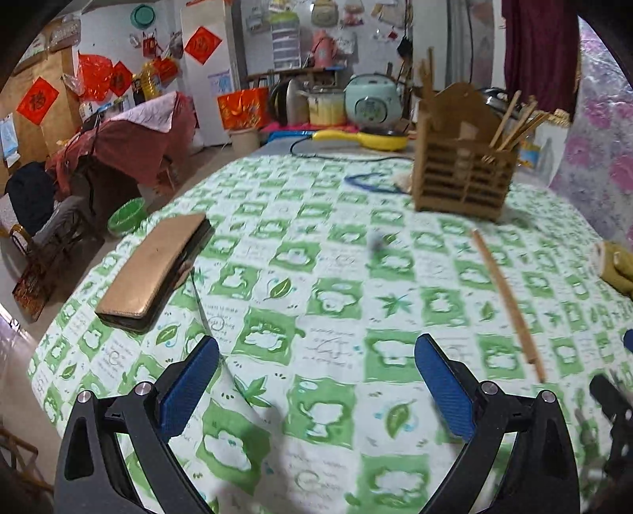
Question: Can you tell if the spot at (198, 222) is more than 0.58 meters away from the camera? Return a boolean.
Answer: False

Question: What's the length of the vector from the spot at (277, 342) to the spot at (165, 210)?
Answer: About 0.339 meters.

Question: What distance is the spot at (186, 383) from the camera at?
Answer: That's 0.075 meters.

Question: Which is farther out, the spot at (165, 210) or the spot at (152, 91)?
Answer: The spot at (152, 91).

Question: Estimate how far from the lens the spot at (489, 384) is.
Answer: Maybe 0.063 meters.

